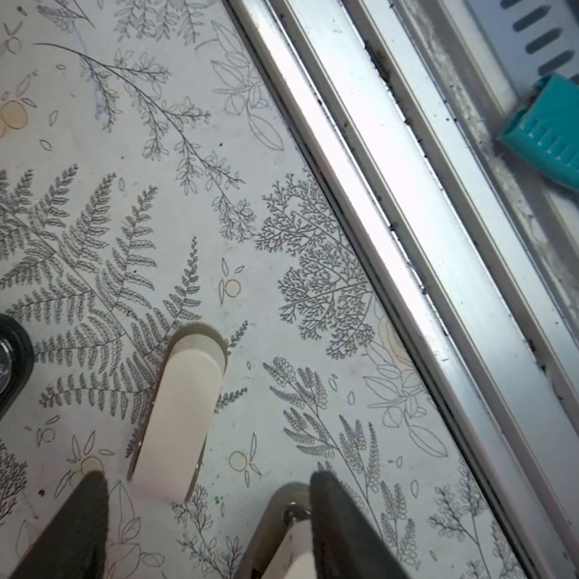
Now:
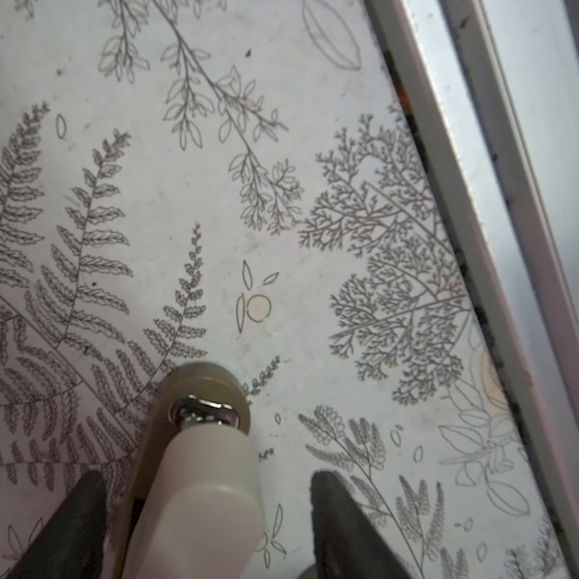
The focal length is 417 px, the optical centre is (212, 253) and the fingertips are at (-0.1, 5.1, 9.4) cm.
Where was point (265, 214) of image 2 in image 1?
[234, 230]
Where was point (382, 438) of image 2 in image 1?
[323, 384]
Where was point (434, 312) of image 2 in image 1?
[347, 293]
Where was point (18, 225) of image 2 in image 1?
[95, 237]
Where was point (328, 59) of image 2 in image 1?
[265, 145]
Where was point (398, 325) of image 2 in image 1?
[324, 301]
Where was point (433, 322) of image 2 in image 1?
[348, 300]
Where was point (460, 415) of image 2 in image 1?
[378, 368]
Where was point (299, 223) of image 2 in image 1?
[255, 235]
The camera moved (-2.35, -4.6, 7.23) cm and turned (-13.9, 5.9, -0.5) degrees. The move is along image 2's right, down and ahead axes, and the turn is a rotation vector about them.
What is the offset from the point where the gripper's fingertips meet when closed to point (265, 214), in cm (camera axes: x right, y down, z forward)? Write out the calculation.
Match in image 1: (234, 230)
Lens distortion: small
Corrected for the turn = (234, 230) rotated by (13.9, -5.9, 0.5) degrees = (191, 125)
Shift in y = 125 - 214 = -89 px
Pixels from centre = 125 - 253 = -128 px
Depth = (focal length × move down - pixels from centre × move ahead) / shift = (417 × (-4.6) - (-128) × 7.23) / (-89) = (-1918.2 - (-925.44)) / (-89) = -992.76 / (-89) = 11.2 cm
Right of the camera = (x - centre x) × depth / focal length = (265 - 212) × 11.2 / 417 = 1.4 cm
Down from the camera = (y - centre y) × depth / focal length = (214 - 253) × 11.2 / 417 = -1.0 cm
From the fingertips = (right, down, depth) - fingertips = (1.4, -1.0, 11.2) - (-0.1, 5.1, 9.4) = (1.5, -6.1, 1.8) cm
Is that point where the fingertips would close? no
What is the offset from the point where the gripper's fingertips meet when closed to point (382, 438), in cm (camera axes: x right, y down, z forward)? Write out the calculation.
Match in image 1: (323, 384)
Lens distortion: small
Corrected for the turn = (323, 384) rotated by (13.9, -5.9, 0.5) degrees = (273, 278)
Shift in y = 278 - 438 = -160 px
Pixels from centre = 278 - 253 = 25 px
Depth = (focal length × move down - pixels from centre × move ahead) / shift = (417 × (-4.6) - 25 × 7.23) / (-160) = (-1918.2 - 180.75) / (-160) = -2098.95 / (-160) = 13.1 cm
Right of the camera ≈ 5.4 cm
Down from the camera ≈ 5.4 cm
From the fingertips = (right, down, depth) - fingertips = (5.4, 5.4, 13.1) - (-0.1, 5.1, 9.4) = (5.5, 0.3, 3.7) cm
Is that point where the fingertips would close? no
